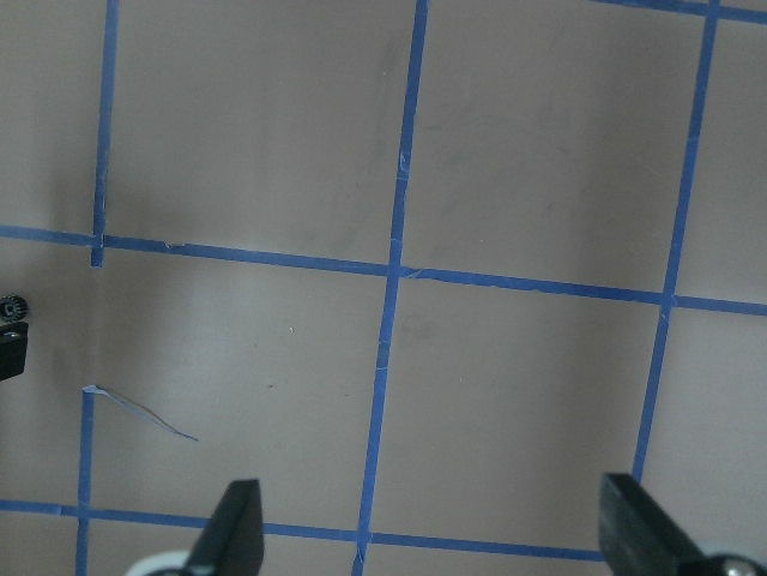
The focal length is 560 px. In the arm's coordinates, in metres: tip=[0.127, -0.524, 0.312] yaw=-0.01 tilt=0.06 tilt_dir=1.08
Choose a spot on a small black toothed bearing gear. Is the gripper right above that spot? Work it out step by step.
Small black toothed bearing gear: at (14, 309)
Spot straight below the gripper: (390, 335)
Gap right in the picture ≈ -0.309 m
Gap up in the picture ≈ 0.030 m
Picture right, in the arm's axes = (cos(yaw), sin(yaw)) = (cos(-0.01), sin(-0.01)) = (1.000, -0.010)
Picture up, in the arm's axes = (-sin(yaw), cos(yaw)) = (0.010, 1.000)
Move = gap right × picture right + gap up × picture up = -0.309 × (1.000, -0.010) + 0.030 × (0.010, 1.000) = (-0.309, 0.033) m
Target = tip + move = (0.127, -0.524) + (-0.309, 0.033) = (-0.182, -0.491) m
Length of the move = √((-0.309)² + 0.033²) = 0.311 m
Lined up (within 0.02 m)? 0.311 ≥ 0.02, so no
